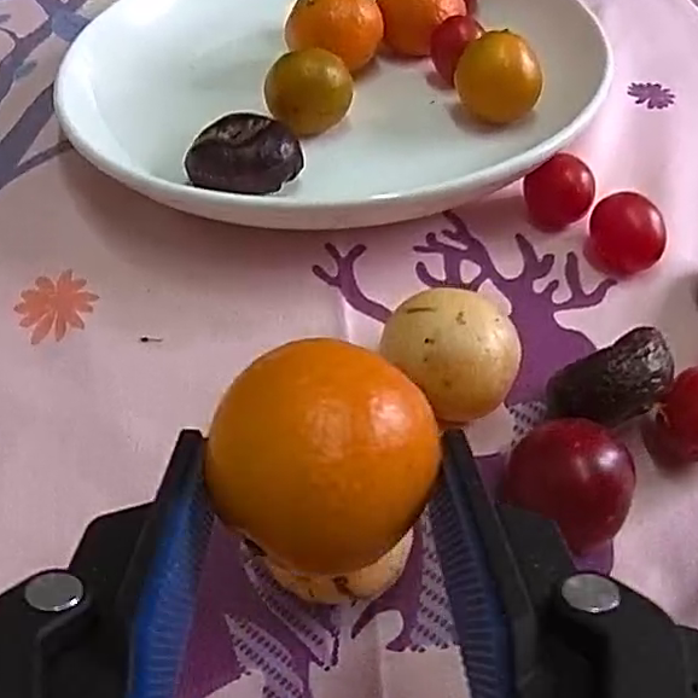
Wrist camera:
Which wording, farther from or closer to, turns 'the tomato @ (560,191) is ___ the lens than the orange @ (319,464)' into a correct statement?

Farther from.

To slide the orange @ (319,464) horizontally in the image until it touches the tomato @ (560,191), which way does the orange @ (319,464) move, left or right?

Right.

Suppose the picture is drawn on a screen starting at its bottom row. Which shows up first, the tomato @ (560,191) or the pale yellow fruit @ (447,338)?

The pale yellow fruit.

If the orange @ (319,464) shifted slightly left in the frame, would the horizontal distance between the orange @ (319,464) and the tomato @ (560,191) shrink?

No.

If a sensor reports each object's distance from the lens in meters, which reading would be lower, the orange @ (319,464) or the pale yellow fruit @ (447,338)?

The orange.

